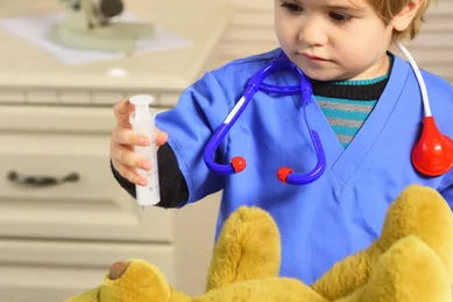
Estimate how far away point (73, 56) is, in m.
1.87
